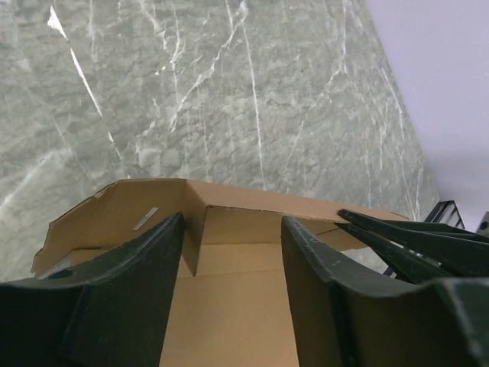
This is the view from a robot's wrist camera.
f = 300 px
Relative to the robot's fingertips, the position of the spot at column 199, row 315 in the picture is lower.
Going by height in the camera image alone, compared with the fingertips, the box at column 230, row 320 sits lower.
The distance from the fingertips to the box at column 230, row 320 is 7.3in.
